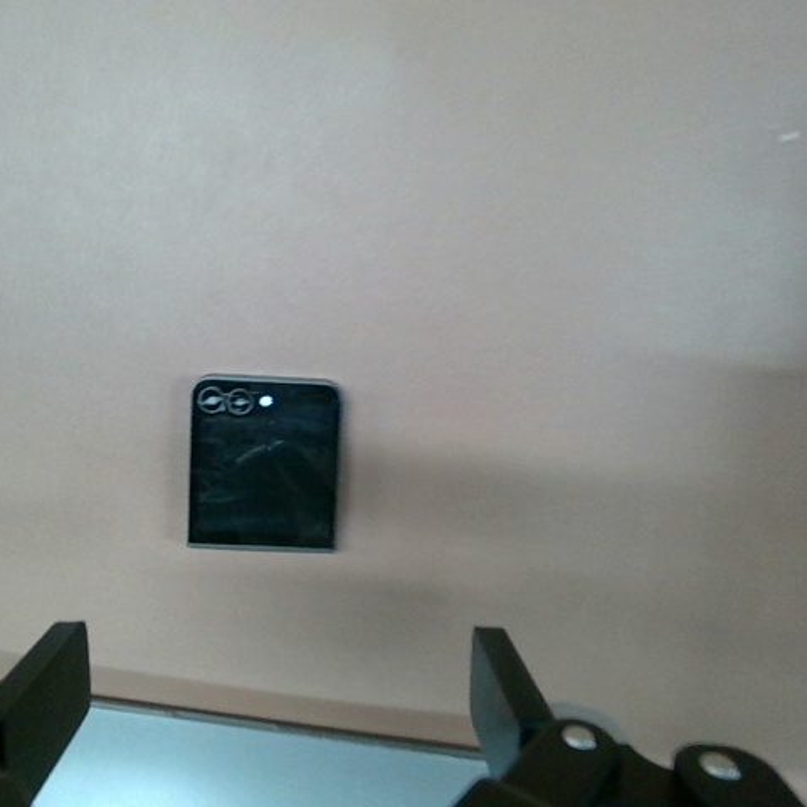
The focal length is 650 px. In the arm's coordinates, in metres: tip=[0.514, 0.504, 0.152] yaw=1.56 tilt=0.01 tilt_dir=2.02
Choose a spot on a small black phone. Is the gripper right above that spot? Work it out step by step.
Small black phone: pixel (264, 464)
Where the gripper would land: (299, 493)
Error right in the image ≈ -0.017 m
Error up in the image ≈ 0.015 m
Image right, in the arm's axes = (cos(yaw), sin(yaw)) = (cos(1.56), sin(1.56)) = (0.011, 1.000)
Image up, in the arm's axes = (-sin(yaw), cos(yaw)) = (-1.000, 0.011)
Move = error right × image right + error up × image up = -0.017 × (0.011, 1.000) + 0.015 × (-1.000, 0.011) = (-0.015, -0.017) m
Goal = tip + move = (0.514, 0.504) + (-0.015, -0.017) = (0.499, 0.487) m
Distance to move = √((-0.015)² + (-0.017)²) = 0.023 m
Lined up (within 0.02 m)? 0.023 ≥ 0.02, so no
